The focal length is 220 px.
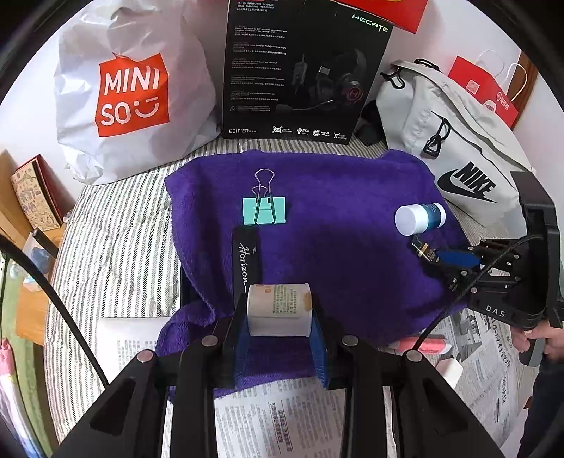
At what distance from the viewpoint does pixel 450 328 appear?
0.18 metres

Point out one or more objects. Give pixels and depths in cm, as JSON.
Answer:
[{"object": "newspaper", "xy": [278, 419], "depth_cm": 12.9}, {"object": "purple towel", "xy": [338, 254], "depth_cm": 20.8}, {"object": "white pill bottle", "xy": [418, 219], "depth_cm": 20.7}]

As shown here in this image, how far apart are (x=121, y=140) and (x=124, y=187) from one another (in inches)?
2.96

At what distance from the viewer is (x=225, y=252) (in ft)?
0.64

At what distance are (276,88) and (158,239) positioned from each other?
23.7 centimetres

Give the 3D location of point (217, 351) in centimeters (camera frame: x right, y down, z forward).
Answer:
(-2.4, 4.1, 7.5)

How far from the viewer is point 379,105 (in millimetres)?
295

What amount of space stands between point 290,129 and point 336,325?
0.29 m

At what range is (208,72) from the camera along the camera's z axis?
19.9 centimetres

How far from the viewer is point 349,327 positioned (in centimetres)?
17.1

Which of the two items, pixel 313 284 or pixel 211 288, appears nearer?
pixel 211 288

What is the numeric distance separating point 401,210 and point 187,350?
0.25 metres

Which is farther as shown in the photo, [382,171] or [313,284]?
[382,171]

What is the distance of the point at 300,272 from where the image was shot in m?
0.19

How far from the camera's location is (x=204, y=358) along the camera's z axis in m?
0.07

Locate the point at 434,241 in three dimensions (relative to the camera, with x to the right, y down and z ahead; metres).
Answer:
(0.211, -0.004, 0.238)

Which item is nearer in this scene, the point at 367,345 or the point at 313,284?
the point at 367,345

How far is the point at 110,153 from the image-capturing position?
0.18m
